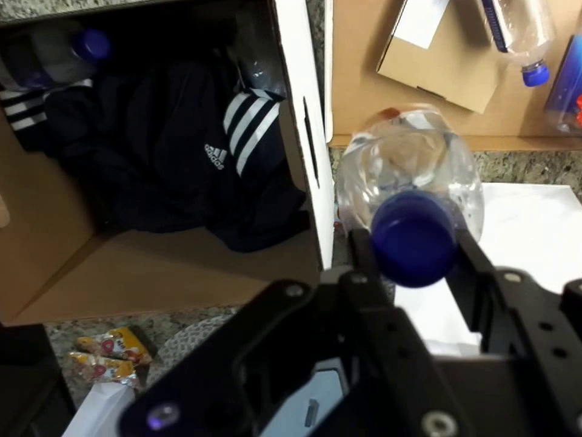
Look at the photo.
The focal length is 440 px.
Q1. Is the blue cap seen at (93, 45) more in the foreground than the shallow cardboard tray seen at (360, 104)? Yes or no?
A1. yes

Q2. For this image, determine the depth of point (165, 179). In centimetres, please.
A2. Looks like 60.0 centimeters.

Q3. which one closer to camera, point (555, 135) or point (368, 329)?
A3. Should be point (368, 329).

